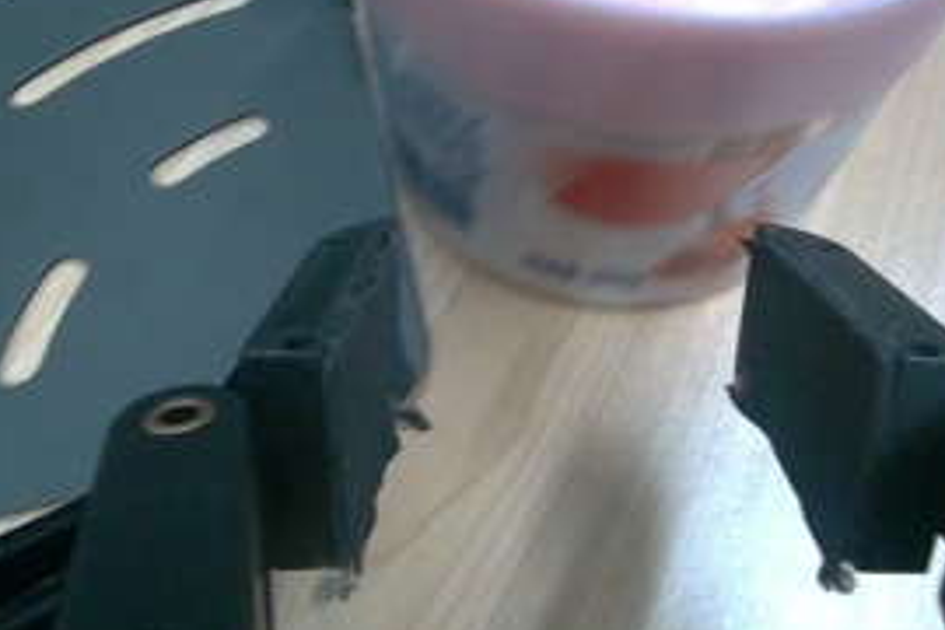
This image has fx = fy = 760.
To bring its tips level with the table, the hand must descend 2.6 cm.
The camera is 12.7 cm above the table.
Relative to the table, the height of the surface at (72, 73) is 0.0 cm.
